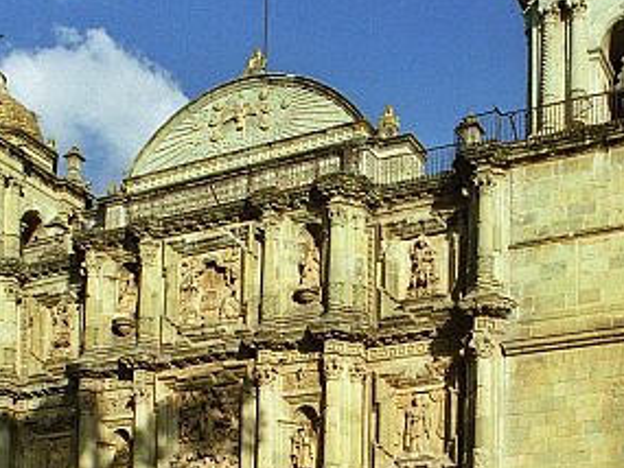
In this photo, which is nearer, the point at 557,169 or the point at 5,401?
the point at 557,169

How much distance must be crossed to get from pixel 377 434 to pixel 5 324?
10806 mm

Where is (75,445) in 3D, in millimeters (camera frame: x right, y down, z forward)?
(-5326, 4762, 30621)

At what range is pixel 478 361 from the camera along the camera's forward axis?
25.0 m

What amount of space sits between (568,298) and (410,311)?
351 centimetres

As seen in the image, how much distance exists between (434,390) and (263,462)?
376 centimetres

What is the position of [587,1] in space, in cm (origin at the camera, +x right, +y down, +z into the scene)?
(549, -463, 2711)

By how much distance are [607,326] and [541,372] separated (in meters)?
1.50

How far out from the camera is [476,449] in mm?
24413

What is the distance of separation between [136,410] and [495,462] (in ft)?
28.5

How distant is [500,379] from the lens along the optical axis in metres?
25.0

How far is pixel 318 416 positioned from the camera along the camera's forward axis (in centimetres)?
2705

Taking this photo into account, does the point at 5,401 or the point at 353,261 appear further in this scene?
the point at 5,401

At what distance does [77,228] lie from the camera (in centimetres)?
3302

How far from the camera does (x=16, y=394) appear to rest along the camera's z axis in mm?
32244

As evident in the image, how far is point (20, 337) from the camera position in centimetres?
3289

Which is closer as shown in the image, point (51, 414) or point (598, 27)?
point (598, 27)

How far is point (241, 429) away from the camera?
27854 mm

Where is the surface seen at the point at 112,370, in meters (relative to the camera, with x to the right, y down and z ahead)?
(-4.39, 3.02, 30.01)

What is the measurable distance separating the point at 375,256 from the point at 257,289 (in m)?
2.76

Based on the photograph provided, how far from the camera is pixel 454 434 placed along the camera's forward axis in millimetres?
25561
